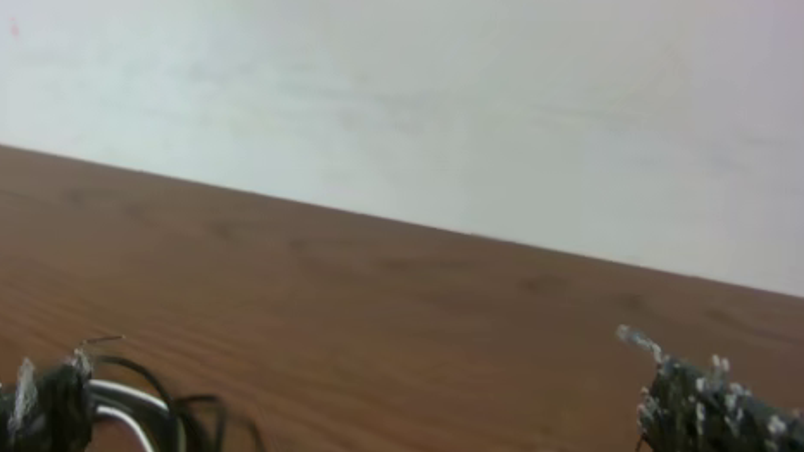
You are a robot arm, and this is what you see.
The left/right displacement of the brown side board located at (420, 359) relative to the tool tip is 0.047 m to the right.
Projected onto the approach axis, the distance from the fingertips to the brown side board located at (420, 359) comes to 0.269 m.
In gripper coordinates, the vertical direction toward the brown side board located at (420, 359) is down.
